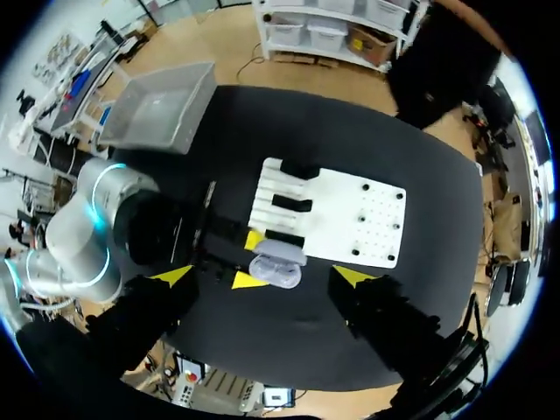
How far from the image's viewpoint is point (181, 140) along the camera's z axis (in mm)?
337

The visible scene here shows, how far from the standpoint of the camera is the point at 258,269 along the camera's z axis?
16.6cm

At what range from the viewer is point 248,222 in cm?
32.8

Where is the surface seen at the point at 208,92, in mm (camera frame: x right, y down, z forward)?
(-148, -273, 375)

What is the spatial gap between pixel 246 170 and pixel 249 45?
192.6cm

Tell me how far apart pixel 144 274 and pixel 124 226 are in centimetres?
32.1

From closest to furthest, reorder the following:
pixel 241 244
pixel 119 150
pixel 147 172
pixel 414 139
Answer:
pixel 241 244, pixel 414 139, pixel 147 172, pixel 119 150

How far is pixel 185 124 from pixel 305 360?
550 millimetres

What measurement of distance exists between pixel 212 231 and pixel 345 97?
1.49 m

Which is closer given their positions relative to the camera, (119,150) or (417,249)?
(417,249)

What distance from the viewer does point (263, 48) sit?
1.22m

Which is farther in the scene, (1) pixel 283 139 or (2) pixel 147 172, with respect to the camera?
(2) pixel 147 172

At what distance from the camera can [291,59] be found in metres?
1.27

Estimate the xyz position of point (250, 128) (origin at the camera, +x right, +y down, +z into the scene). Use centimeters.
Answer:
(-4.0, -16.2, 37.0)

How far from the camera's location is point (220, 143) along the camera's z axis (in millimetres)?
373

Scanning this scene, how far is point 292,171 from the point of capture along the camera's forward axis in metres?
0.31

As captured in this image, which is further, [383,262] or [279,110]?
[279,110]

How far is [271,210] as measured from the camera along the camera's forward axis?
1.074ft

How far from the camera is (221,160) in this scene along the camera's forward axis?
0.36 m

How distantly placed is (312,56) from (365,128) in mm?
1477

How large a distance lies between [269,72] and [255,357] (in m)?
1.79

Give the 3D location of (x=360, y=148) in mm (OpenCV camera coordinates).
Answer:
(188, -114, 335)

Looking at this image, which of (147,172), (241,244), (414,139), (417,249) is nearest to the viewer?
(241,244)
